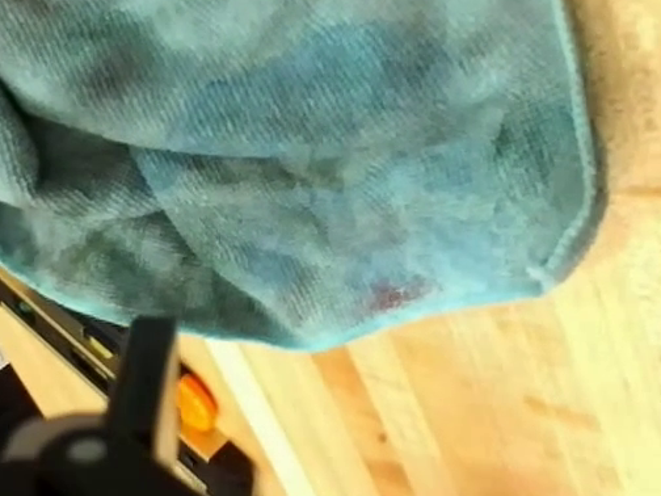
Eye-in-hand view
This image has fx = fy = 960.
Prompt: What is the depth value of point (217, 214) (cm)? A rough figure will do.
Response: 32 cm

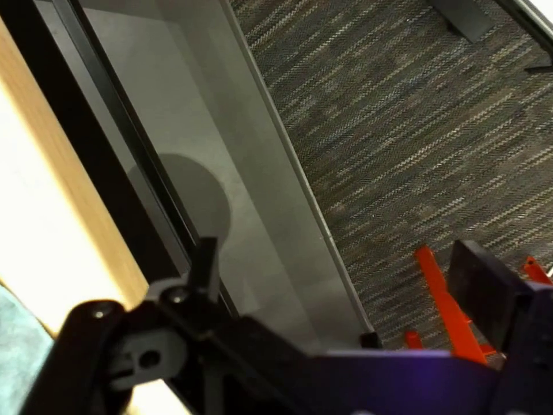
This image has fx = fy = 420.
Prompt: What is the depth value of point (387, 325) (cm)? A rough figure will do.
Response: 130 cm

